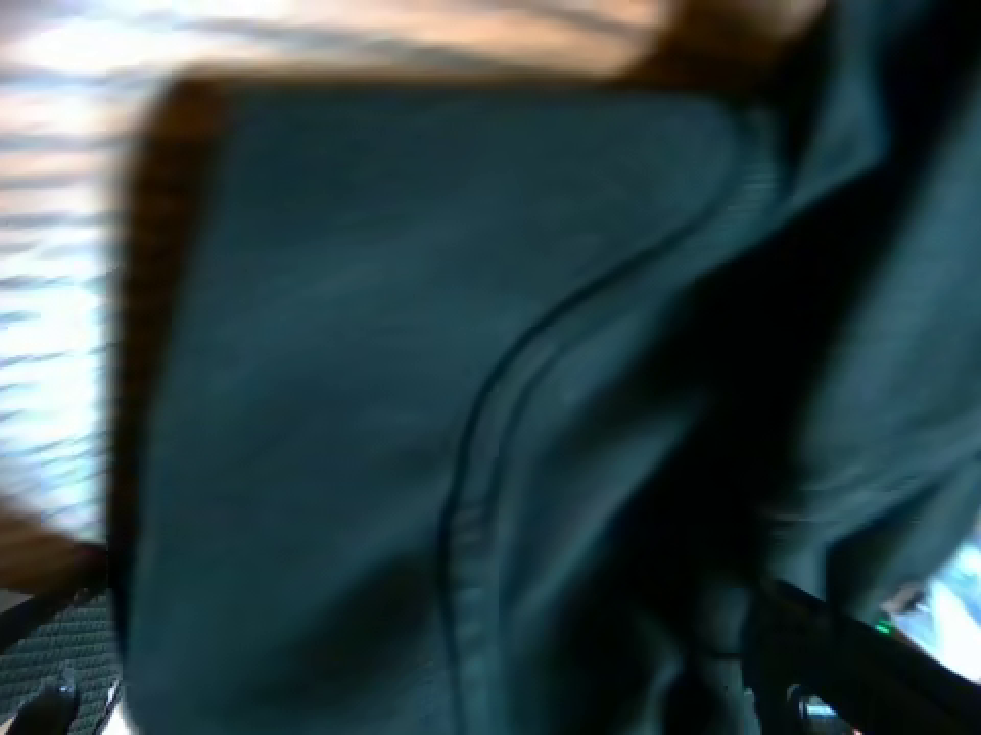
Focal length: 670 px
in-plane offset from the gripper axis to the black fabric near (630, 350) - 35 millimeters to the right and 24 millimeters up.
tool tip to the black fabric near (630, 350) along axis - 36 millimeters.
